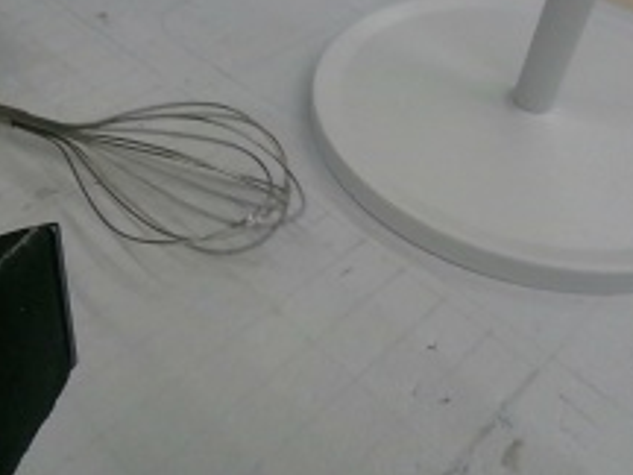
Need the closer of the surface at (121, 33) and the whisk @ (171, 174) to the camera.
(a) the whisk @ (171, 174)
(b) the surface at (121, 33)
(a)
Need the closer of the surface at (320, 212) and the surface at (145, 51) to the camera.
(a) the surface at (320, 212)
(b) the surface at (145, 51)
(a)
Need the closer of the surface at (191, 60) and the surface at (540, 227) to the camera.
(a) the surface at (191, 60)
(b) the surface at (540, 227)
(b)
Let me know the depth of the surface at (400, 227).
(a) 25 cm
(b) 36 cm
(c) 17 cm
(a)
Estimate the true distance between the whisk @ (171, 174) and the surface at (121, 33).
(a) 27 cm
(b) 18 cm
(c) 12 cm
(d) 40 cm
(c)
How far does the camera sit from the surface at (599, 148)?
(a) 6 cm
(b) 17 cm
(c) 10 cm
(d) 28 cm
(d)
